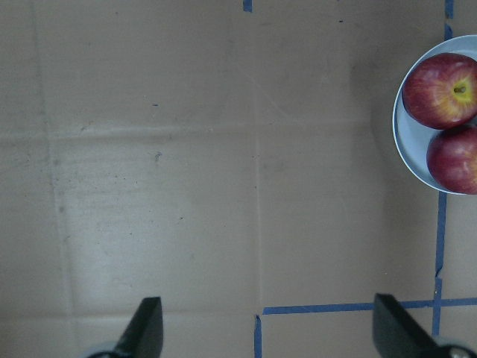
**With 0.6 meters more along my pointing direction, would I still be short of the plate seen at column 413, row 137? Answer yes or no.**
No

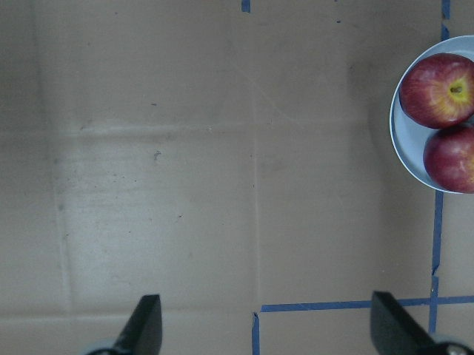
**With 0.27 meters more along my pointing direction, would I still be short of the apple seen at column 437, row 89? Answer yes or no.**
No

